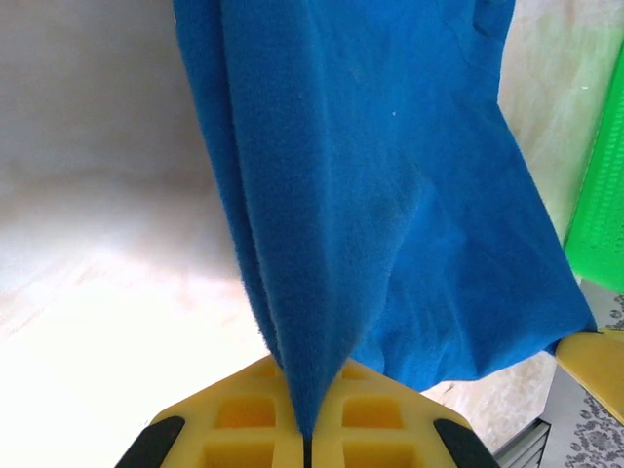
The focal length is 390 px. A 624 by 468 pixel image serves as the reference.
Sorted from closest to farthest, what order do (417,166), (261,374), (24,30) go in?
(261,374), (24,30), (417,166)

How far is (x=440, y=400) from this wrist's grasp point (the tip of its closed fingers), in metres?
0.288

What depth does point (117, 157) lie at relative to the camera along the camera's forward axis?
4.88 inches

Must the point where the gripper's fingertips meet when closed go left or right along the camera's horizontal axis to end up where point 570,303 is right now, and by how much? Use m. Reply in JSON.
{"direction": "right", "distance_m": 0.137}

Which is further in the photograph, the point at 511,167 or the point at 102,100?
the point at 511,167

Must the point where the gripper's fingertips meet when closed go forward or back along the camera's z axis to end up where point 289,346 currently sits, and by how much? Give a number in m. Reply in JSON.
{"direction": "back", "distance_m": 0.026}

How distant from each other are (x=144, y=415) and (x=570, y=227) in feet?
1.701

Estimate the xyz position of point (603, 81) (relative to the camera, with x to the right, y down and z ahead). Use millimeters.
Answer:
(346, -181, 441)

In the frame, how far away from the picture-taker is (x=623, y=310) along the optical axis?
0.612 metres

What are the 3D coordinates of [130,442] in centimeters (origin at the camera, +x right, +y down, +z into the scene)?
(-6.9, 8.0, 14.8)

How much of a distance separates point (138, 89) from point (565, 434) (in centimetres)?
83.3

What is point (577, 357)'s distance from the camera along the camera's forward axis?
184mm

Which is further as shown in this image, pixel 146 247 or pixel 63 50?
pixel 146 247

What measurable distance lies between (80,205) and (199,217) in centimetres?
4.1

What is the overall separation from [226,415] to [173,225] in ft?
0.287

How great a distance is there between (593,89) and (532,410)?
0.451 meters

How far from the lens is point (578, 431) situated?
2.119 ft

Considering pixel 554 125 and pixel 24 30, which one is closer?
pixel 24 30

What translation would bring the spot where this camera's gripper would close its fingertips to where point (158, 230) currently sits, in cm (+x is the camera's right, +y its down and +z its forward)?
(-5.4, -3.7, 4.4)

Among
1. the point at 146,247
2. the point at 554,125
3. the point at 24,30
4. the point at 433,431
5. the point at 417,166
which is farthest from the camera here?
the point at 554,125

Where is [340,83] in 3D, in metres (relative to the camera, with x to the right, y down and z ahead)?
(0.016, -0.069, 0.172)

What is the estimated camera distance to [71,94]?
11.2 centimetres

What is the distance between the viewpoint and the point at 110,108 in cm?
11.9

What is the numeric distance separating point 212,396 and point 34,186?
0.086 meters

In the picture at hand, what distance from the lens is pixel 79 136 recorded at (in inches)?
4.55

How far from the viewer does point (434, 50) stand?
0.221 m

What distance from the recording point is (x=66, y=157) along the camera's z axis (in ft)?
0.376
